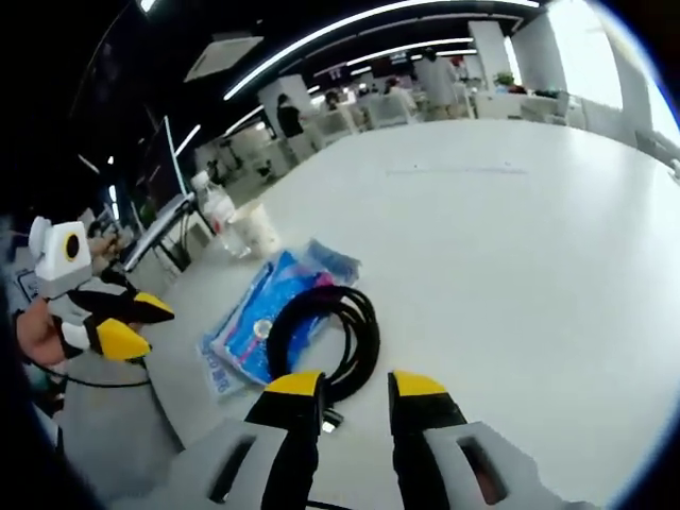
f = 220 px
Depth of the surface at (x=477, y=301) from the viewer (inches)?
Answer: Approximately 6.8 inches.
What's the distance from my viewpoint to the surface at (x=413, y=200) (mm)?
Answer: Somewhere near 331 millimetres.
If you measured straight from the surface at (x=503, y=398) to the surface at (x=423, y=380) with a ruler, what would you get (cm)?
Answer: Roughly 8.6 centimetres in a straight line.
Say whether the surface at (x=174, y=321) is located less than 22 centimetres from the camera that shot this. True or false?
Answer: false
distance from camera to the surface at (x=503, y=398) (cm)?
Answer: 10.8 centimetres, roughly.
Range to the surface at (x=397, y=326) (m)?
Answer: Looks like 0.186 metres.
